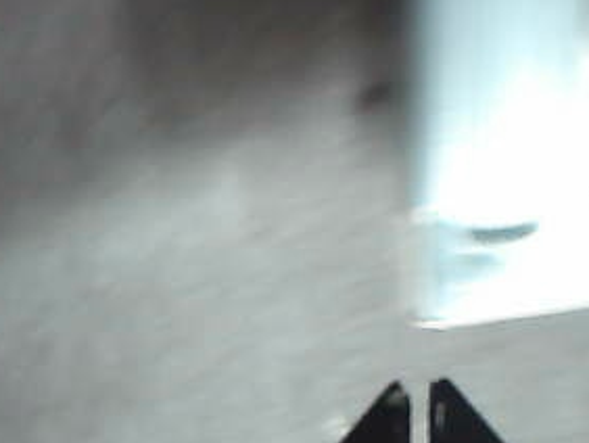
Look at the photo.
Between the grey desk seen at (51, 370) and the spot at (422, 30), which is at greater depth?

The grey desk seen at (51, 370).

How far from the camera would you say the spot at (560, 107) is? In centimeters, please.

14.8 cm.

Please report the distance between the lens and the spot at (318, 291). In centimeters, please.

19.3 cm.

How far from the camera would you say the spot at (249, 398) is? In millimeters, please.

196 mm.

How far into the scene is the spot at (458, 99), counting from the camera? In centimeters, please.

14.3 cm.

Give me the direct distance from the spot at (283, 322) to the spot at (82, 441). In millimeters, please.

43 mm.

